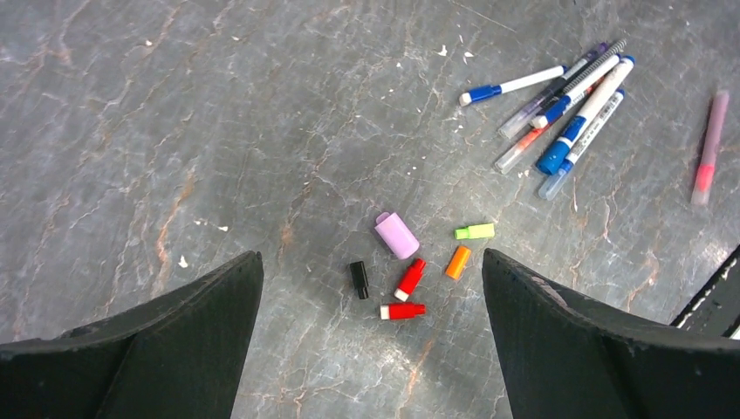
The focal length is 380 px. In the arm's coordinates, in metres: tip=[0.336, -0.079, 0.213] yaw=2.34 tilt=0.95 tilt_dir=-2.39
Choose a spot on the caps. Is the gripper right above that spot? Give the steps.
Caps: at (396, 236)
Spot straight below the gripper: (366, 245)
Gap right in the picture ≈ 0.027 m
Gap up in the picture ≈ 0.008 m
Picture right, in the arm's axes = (cos(yaw), sin(yaw)) = (cos(2.34), sin(2.34)) = (-0.696, 0.718)
Picture up, in the arm's axes = (-sin(yaw), cos(yaw)) = (-0.718, -0.696)
Move = gap right × picture right + gap up × picture up = 0.027 × (-0.696, 0.718) + 0.008 × (-0.718, -0.696) = (-0.025, 0.014) m
Goal = tip + move = (0.336, -0.079) + (-0.025, 0.014) = (0.311, -0.065) m
Distance to move = √((-0.025)² + 0.014²) = 0.029 m
Lined up (within 0.02 m)? 0.029 ≥ 0.02, so no
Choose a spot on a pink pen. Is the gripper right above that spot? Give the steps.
Pink pen: at (709, 148)
Spot straight below the gripper: (366, 245)
Gap right in the picture ≈ 0.341 m
Gap up in the picture ≈ 0.093 m
Picture right, in the arm's axes = (cos(yaw), sin(yaw)) = (cos(2.34), sin(2.34)) = (-0.696, 0.718)
Picture up, in the arm's axes = (-sin(yaw), cos(yaw)) = (-0.718, -0.696)
Move = gap right × picture right + gap up × picture up = 0.341 × (-0.696, 0.718) + 0.093 × (-0.718, -0.696) = (-0.304, 0.180) m
Goal = tip + move = (0.336, -0.079) + (-0.304, 0.180) = (0.032, 0.101) m
Distance to move = √((-0.304)² + 0.180²) = 0.353 m
Lined up (within 0.02 m)? 0.353 ≥ 0.02, so no
